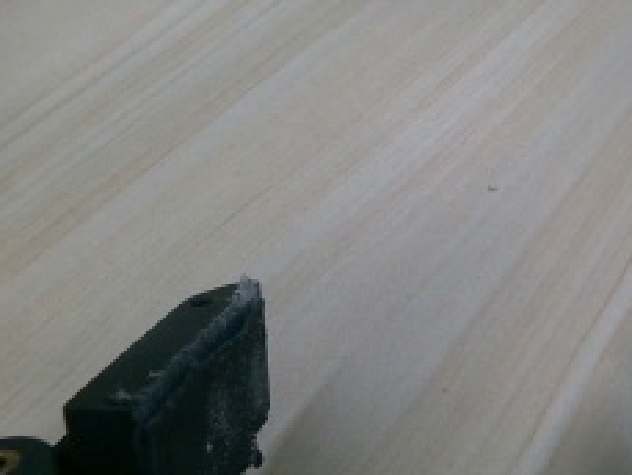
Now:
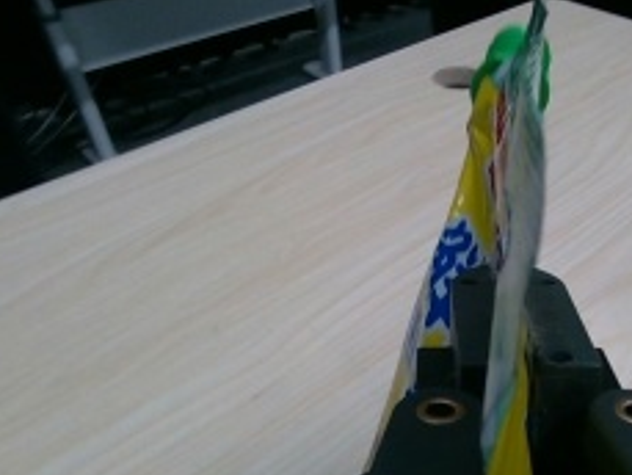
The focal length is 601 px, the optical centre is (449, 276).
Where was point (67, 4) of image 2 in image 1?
out of view
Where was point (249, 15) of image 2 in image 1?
out of view
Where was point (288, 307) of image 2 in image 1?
out of view
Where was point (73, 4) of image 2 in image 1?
out of view
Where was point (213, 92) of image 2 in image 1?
out of view
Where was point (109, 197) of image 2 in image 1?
out of view
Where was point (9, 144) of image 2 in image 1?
out of view
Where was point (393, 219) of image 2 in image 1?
out of view
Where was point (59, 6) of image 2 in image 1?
out of view
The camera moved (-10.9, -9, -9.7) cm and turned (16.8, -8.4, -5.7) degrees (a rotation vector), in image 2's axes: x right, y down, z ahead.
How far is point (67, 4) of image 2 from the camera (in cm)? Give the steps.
Same point in image 1: out of view, so can't triangulate
Depth ≈ 141.7 cm
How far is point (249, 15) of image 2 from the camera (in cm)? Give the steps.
Same point in image 1: out of view, so can't triangulate
Depth ≈ 171.6 cm
